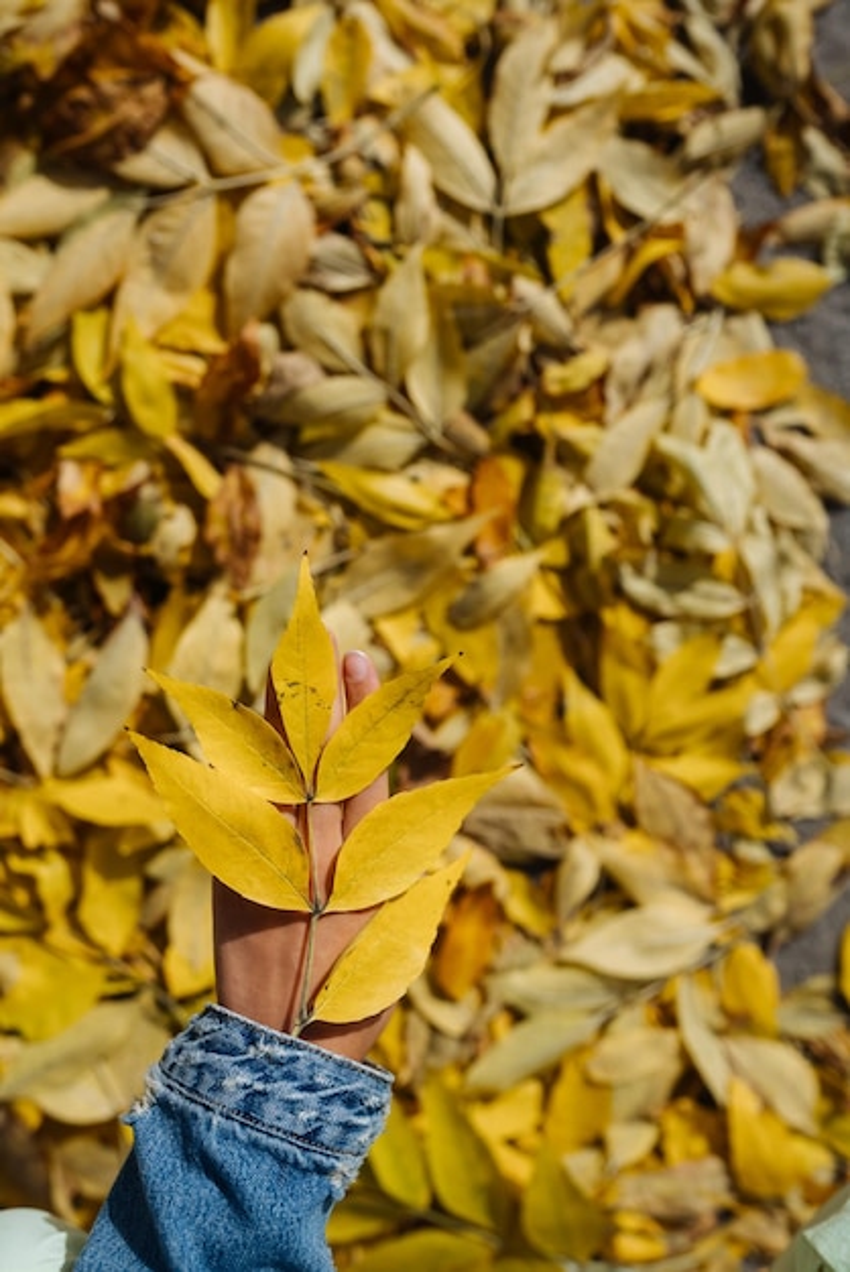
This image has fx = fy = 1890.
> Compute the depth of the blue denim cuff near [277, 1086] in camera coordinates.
83.5 cm.
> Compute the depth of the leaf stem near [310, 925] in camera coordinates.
87.8 cm.
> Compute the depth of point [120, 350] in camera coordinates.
117.0 cm.
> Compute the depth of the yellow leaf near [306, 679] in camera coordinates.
82.3 cm.
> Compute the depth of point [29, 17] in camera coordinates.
114.6 cm.
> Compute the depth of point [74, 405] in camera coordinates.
116.7 cm.
